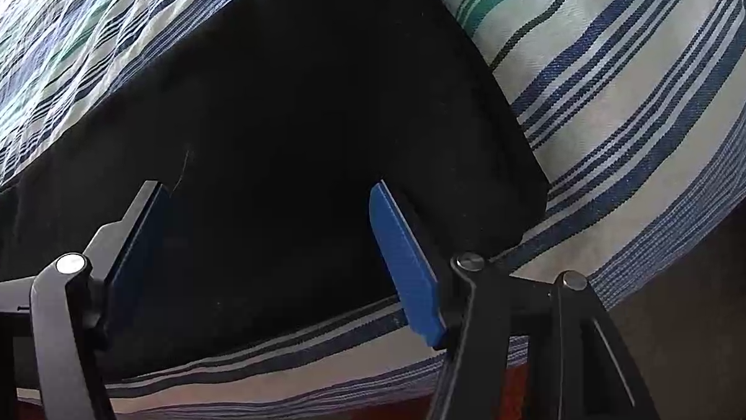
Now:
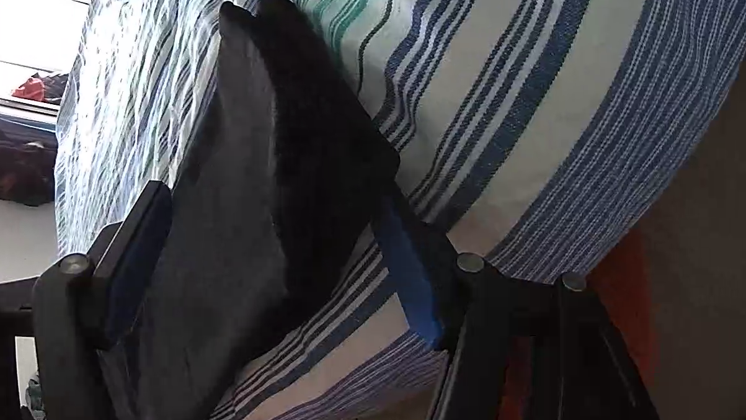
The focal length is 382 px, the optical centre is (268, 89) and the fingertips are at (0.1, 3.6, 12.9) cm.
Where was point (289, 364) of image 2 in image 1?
[246, 359]
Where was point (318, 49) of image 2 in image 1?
[437, 1]
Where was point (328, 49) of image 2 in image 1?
[453, 10]
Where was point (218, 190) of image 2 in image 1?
[215, 108]
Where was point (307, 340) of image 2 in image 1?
[295, 341]
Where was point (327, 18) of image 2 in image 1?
out of view
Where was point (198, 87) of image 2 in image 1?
out of view
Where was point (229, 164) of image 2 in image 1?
[252, 83]
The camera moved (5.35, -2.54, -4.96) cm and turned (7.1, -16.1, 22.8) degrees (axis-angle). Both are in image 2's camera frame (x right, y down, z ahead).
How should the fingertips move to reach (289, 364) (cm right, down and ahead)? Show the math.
In image 1: (246, 359)
Lens distortion: noticeable, but triangulation still works here
Without the rotation = (246, 359) rotated by (-7.1, 16.1, -22.8) degrees = (494, 421)
Disparity in x = 494 - 289 = 205 px
Pixels from centre = 494 - 268 = 226 px
Depth = (focal length * move right - pixels from centre * move ahead) / disparity = (382 * 5.35 - 226 * (-4.96)) / 205 = (2043.7 - (-1120.96)) / 205 = 3164.66 / 205 = 15.4 cm
Right of the camera ≈ 1.1 cm
Down from the camera ≈ 13.7 cm
Offset = (right, down, depth) - fingertips = (1.1, 13.7, 15.4) - (0.1, 3.6, 12.9) = (1.0, 10.1, 2.5) cm
Is that point where the fingertips would close? no
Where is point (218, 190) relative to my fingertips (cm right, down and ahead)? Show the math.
In image 1: (215, 108)
Lens distortion: small
Without the rotation = (215, 108) rotated by (-7.1, 16.1, -22.8) degrees = (342, 153)
Disparity in x = 342 - 218 = 124 px
Pixels from centre = 342 - 268 = 74 px
Depth = (focal length * move right - pixels from centre * move ahead) / disparity = (382 * 5.35 - 74 * (-4.96)) / 124 = (2043.7 - (-367.04)) / 124 = 2410.74 / 124 = 19.4 cm
Right of the camera ≈ -2.6 cm
Down from the camera ≈ 5.3 cm
Offset = (right, down, depth) - fingertips = (-2.6, 5.3, 19.4) - (0.1, 3.6, 12.9) = (-2.7, 1.7, 6.5) cm
Is that point where the fingertips would close? no
